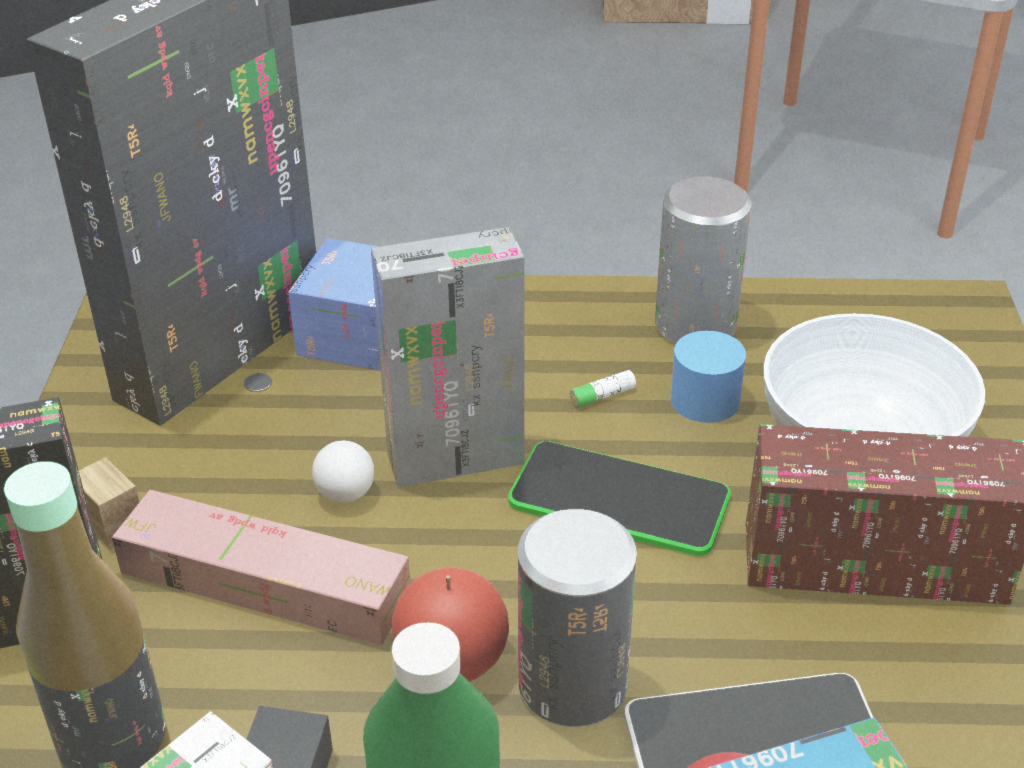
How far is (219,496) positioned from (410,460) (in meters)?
0.137

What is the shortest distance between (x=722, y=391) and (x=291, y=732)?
0.411 meters

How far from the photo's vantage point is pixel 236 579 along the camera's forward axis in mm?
905

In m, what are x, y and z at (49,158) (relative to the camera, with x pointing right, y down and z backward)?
(-0.908, -0.443, -2.809)

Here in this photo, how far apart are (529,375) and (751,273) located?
145.6 centimetres

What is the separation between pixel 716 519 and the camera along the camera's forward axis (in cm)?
96.9

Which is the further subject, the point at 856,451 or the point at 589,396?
the point at 589,396

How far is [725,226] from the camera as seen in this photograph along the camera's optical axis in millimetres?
1054

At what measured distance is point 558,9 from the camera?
332.3 cm

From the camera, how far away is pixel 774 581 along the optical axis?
0.927 meters

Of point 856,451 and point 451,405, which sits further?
point 451,405

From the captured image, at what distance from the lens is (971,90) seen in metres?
2.392

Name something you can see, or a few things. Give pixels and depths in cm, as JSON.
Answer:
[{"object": "block", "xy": [108, 498], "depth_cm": 94.0}, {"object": "cylinder", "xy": [707, 376], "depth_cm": 103.2}]

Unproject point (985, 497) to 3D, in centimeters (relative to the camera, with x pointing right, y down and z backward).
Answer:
(28.6, 6.9, -86.5)

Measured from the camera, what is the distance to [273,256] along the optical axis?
1.095 metres

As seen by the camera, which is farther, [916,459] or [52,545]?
[916,459]

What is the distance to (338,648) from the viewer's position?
0.894 metres

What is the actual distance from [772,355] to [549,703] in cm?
32.3
